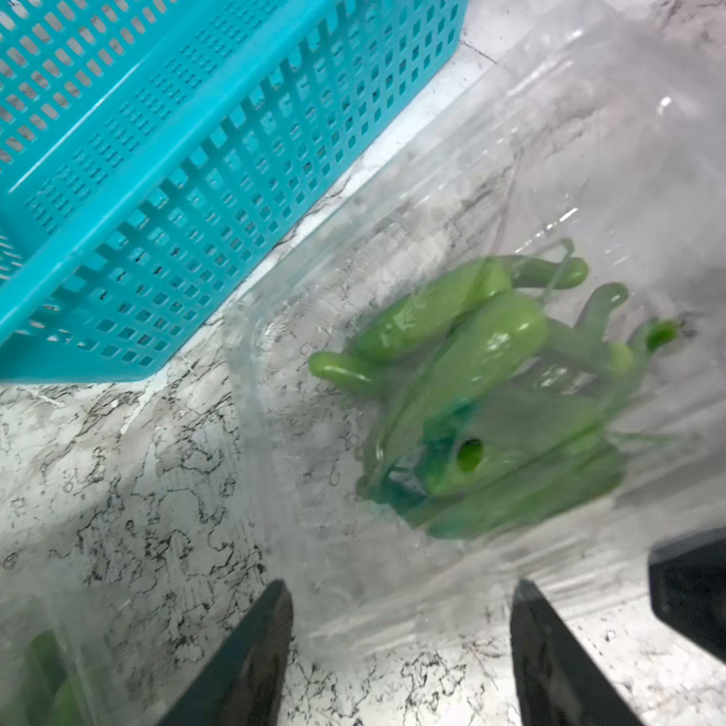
**If the teal basket at (60, 164) stays put, which way does the small green pepper at (420, 319) go to reach it, right or left? Format: JSON**
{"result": "left"}

**Relative to where the teal basket at (60, 164) is, is the small green pepper at (420, 319) closer to the lens or farther from it? Format: JSON**
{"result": "closer"}

**The small green pepper at (420, 319) remains still. In the picture, must the teal basket at (60, 164) travel down or up to get to it? Format: JSON**
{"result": "down"}

